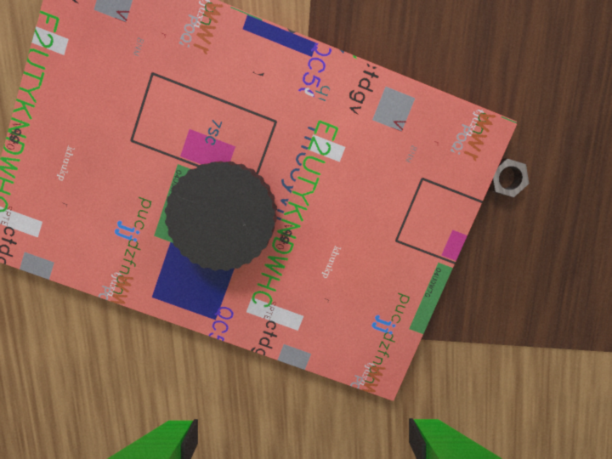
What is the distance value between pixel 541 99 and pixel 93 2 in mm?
166

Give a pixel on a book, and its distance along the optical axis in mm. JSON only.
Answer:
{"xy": [270, 109], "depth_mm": 163}

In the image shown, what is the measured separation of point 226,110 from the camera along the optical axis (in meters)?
0.163

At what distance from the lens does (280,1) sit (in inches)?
6.57

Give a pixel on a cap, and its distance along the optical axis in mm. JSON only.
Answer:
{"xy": [221, 215], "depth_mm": 155}

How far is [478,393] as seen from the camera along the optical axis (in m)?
0.194

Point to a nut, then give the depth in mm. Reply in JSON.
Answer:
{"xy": [518, 179], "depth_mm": 175}

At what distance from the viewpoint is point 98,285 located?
173 mm

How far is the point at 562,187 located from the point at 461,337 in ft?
0.237

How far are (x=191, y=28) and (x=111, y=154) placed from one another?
0.174 feet

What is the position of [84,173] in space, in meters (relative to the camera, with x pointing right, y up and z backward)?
(-0.081, 0.020, -0.166)

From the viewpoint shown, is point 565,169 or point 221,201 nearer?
point 221,201

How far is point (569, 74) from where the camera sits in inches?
6.76

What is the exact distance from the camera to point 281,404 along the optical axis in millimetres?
194

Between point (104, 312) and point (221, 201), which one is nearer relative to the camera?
point (221, 201)

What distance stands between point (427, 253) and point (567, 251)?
0.197 feet

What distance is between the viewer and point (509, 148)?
176 mm

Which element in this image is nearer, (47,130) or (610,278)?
(47,130)

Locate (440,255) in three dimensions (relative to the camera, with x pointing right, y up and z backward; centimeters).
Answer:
(5.1, -1.0, -17.2)

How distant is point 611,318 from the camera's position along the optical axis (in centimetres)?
18.8
